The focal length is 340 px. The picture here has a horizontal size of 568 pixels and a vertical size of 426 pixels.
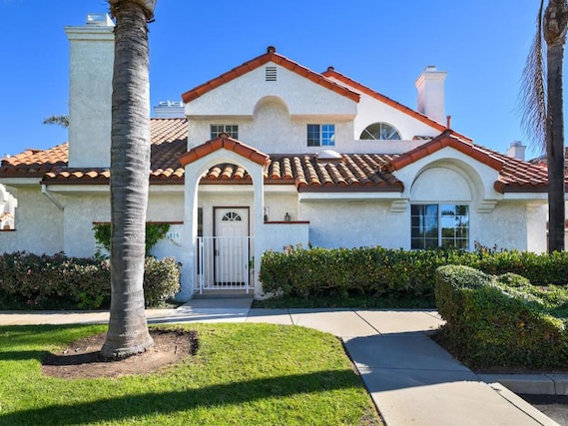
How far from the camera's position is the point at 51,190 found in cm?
1037

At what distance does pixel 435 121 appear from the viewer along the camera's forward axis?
54.1ft

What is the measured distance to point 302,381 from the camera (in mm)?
4310

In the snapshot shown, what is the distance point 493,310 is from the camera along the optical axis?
200 inches

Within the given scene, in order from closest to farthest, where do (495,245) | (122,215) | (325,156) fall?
(122,215)
(495,245)
(325,156)

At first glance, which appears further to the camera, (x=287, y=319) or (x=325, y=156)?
(x=325, y=156)

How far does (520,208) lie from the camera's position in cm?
1124

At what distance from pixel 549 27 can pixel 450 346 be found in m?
8.40

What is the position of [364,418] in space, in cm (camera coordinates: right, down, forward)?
(84, 215, 360)

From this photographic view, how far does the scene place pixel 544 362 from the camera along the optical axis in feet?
16.4

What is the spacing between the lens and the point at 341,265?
8.92 meters

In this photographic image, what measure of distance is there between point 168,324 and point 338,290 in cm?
448

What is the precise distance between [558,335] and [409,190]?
20.5ft

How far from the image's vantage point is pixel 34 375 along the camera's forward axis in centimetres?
437

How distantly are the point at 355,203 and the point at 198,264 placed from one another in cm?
535

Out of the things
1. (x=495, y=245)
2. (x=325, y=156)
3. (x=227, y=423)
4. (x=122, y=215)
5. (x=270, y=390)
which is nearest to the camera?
(x=227, y=423)

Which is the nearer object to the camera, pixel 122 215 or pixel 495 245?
pixel 122 215

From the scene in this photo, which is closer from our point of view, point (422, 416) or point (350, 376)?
point (422, 416)

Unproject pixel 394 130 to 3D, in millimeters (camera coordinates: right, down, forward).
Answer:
(5135, -3848, 16008)

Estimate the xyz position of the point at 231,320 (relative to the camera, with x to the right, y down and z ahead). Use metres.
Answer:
(-1.15, 2.33, 7.39)

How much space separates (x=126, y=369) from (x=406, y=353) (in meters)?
4.25

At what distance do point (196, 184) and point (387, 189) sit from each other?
571 centimetres

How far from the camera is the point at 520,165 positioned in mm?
12761
